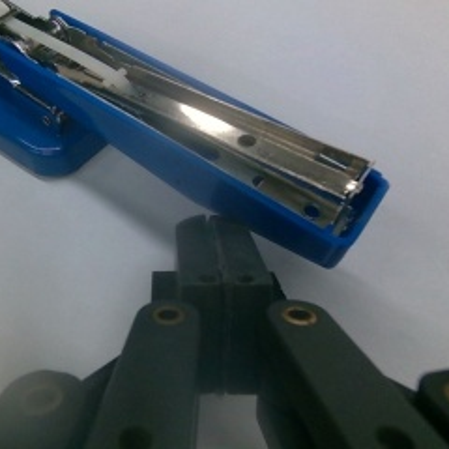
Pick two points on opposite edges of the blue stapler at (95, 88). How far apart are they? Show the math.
True size ~ 4.5 cm
Endpoints: (54, 175), (118, 42)
Size in the image = sqrt((118 - 54)**2 + (175 - 42)**2) = 148 px
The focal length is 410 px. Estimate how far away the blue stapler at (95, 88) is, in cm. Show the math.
Depth = focal length * true size / size in the image = 410 * 4.5 / 148 = 12.5 cm
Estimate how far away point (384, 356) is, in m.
0.106
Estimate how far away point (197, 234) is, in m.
0.091
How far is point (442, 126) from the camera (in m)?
0.154
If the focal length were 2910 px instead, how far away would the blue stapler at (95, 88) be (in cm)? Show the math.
Depth = focal length * true size / size in the image = 2910 * 4.5 / 148 = 88.5 cm
